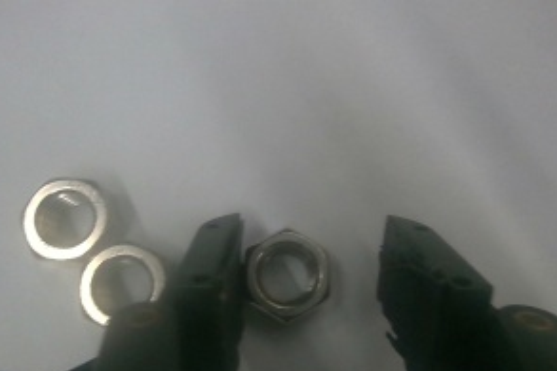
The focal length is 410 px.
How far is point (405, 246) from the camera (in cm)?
8.4
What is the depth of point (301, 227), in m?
0.117
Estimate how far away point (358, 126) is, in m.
0.124
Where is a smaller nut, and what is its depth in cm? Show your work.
Location: (282, 297)
Edge pixels: (288, 231), (288, 322)
Apparent size = 322 - 231 = 91 px
True size ≈ 2.4 cm
Distance from the camera = focal length · true size / apparent size = 410 · 2.4 / 91 = 10.8 cm
